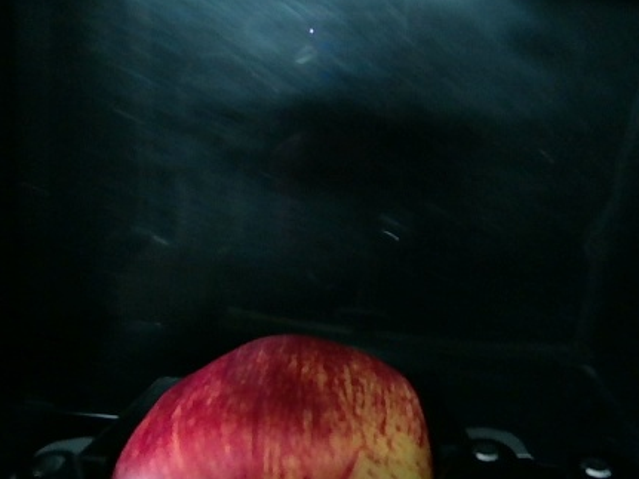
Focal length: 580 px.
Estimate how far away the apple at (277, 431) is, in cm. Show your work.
Physical size ≈ 5.9 cm
Edges: (135, 431), (426, 431)
Size in the image = 426 − 135 = 291 px
Distance from the camera = focal length × physical size / size in the image = 580 × 5.9 / 291 = 11.8 cm
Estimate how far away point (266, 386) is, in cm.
12.0
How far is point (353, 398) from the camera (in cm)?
12.1
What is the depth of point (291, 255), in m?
0.24
